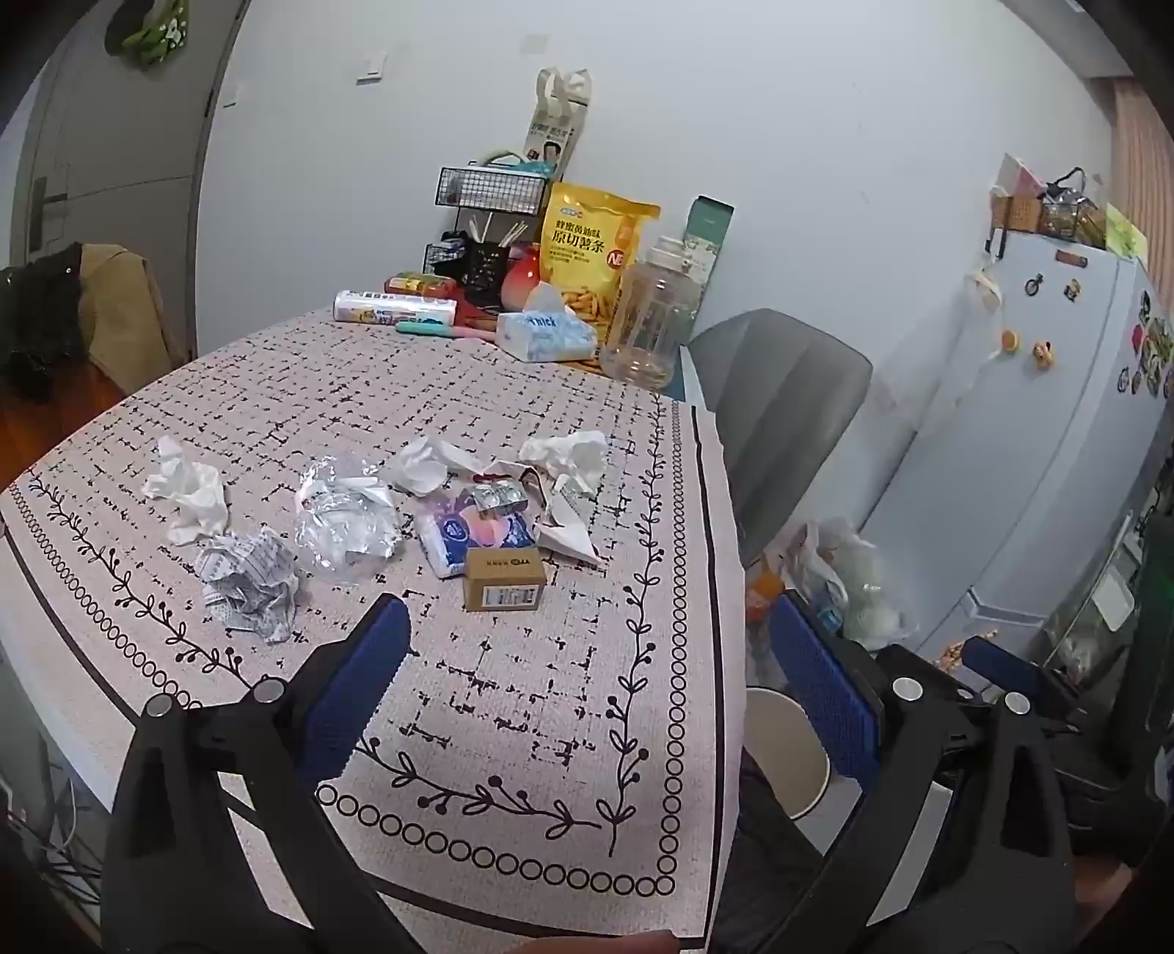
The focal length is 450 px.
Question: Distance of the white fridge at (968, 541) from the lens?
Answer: Maybe 76.8 cm.

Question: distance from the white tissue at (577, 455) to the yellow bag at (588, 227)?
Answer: My estimate is 55.8 cm.

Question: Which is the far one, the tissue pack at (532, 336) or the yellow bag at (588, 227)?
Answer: That's the yellow bag.

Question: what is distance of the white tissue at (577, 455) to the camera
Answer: The depth is 37.9 cm.

